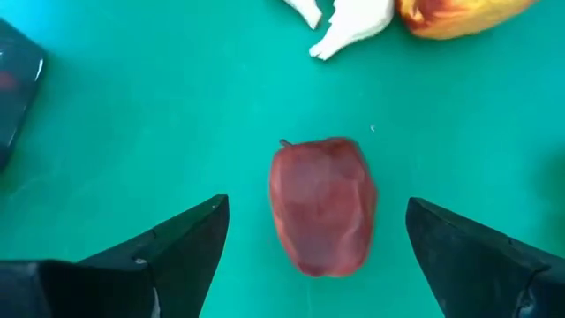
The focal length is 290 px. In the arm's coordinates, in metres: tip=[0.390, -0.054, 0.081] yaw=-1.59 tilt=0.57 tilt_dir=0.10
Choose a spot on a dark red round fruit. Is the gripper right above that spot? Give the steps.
Dark red round fruit: at (322, 205)
Where the gripper would land: (310, 215)
Offset right in the image ~ 0.007 m
Offset up in the image ~ 0.005 m
Image right, in the arm's axes = (cos(yaw), sin(yaw)) = (cos(-1.59), sin(-1.59)) = (-0.019, -1.000)
Image up, in the arm's axes = (-sin(yaw), cos(yaw)) = (1.000, -0.019)
Move = offset right * image right + offset up * image up = 0.007 * (-0.019, -1.000) + 0.005 * (1.000, -0.019) = (0.005, -0.007) m
Target = tip + move = (0.390, -0.054) + (0.005, -0.007) = (0.395, -0.061) m
Distance to move = sqrt(0.005**2 + (-0.007)**2) = 0.009 m
Lined up (within 0.02 m)? 0.009 < 0.02, so yes
